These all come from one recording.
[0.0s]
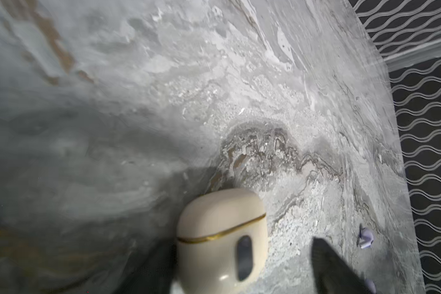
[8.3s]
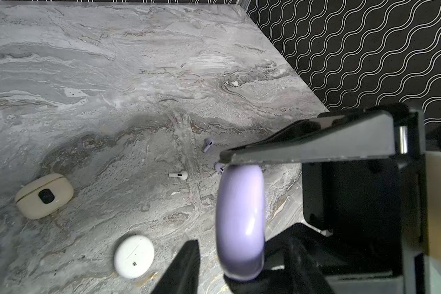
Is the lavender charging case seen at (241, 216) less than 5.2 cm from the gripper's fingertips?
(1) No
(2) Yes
2

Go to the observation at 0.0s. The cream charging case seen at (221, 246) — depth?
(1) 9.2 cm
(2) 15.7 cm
1

